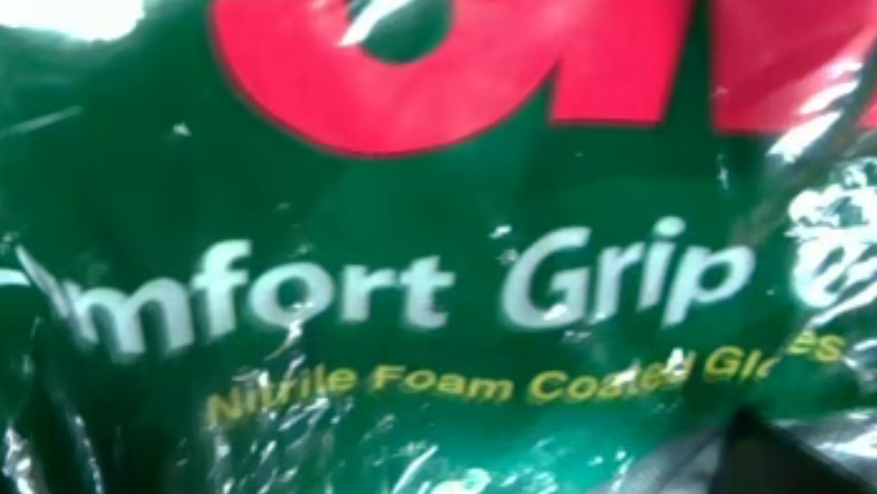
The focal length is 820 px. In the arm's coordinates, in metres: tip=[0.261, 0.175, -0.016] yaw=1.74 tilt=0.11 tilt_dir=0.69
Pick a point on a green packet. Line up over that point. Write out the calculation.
Green packet: at (470, 86)
Spot straight below the gripper: (384, 451)
Gap right in the picture ≈ 0.007 m
Gap up in the picture ≈ 0.046 m
Picture right, in the arm's axes = (cos(yaw), sin(yaw)) = (cos(1.74), sin(1.74)) = (-0.168, 0.986)
Picture up, in the arm's axes = (-sin(yaw), cos(yaw)) = (-0.986, -0.168)
Move = gap right · picture right + gap up · picture up = 0.007 · (-0.168, 0.986) + 0.046 · (-0.986, -0.168) = (-0.047, -0.001) m
New position = tip + move = (0.261, 0.175) + (-0.047, -0.001) = (0.214, 0.174) m
Length of the move = √((-0.047)² + (-0.001)²) = 0.047 m
Lined up already (within 0.02 m)? 0.047 ≥ 0.02, so no
